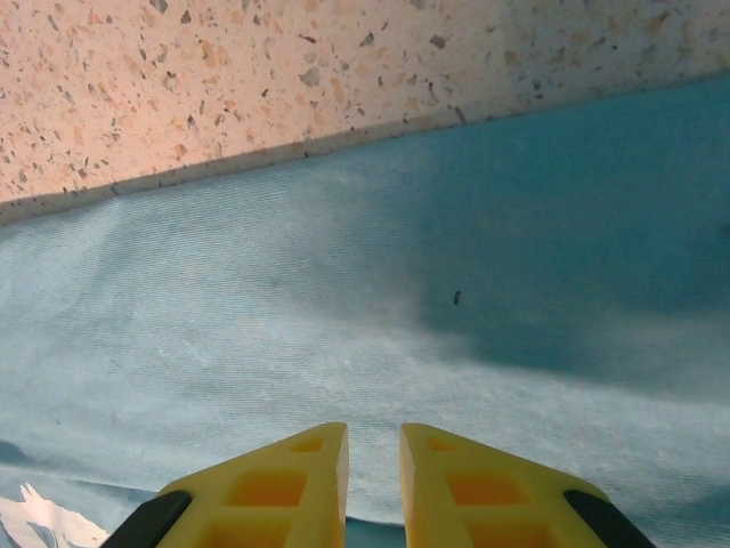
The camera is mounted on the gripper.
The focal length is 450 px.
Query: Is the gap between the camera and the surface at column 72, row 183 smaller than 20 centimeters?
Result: Yes.
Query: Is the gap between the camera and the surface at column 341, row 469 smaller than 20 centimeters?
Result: Yes.
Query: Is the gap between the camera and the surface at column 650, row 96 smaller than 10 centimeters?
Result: Yes.
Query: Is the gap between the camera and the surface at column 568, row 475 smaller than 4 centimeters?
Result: No.
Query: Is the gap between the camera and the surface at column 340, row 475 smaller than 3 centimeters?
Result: No.
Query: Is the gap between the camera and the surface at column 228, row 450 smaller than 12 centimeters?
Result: No.
